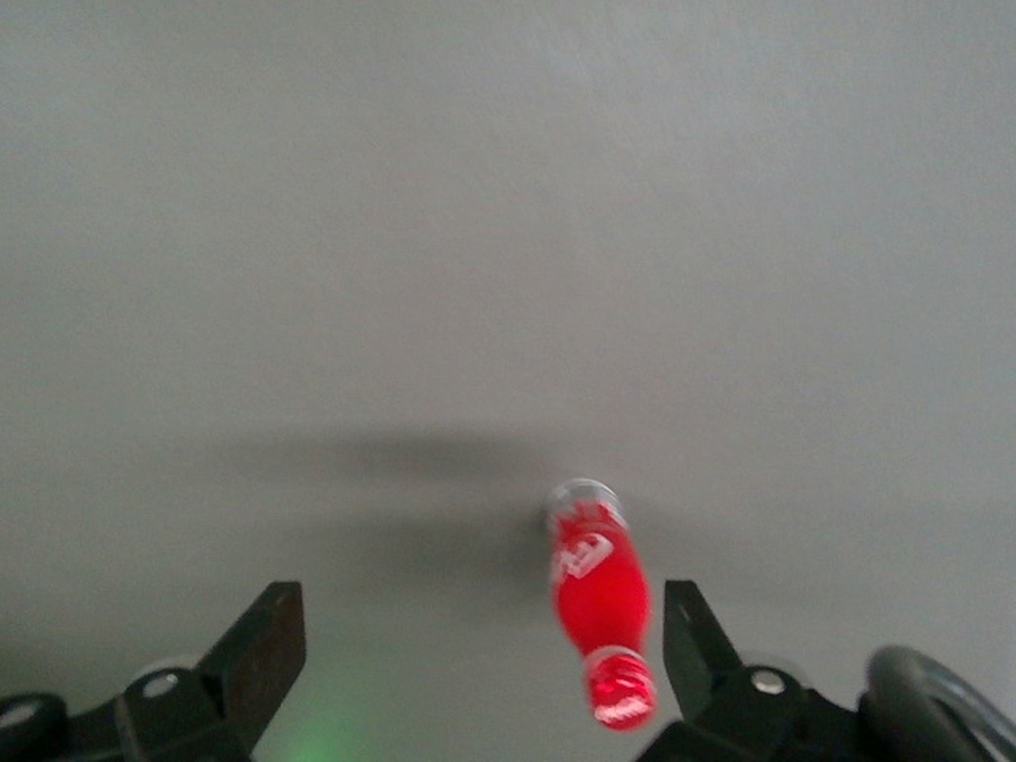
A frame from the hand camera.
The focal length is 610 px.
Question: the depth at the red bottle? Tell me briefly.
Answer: It's roughly 29.6 cm from the lens.

